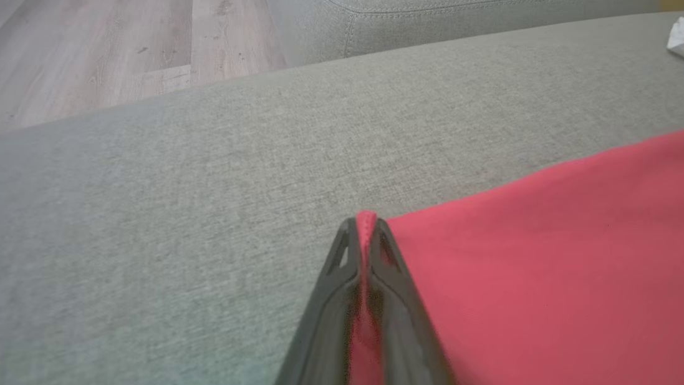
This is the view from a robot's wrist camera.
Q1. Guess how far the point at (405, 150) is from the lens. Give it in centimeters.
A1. Along the camera's viewing axis, the point at (405, 150) is 14 centimeters out.

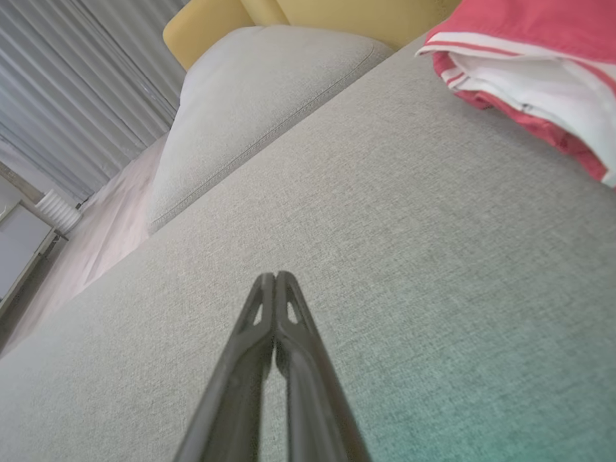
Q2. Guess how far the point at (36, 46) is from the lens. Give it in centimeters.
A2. Along the camera's viewing axis, the point at (36, 46) is 273 centimeters out.

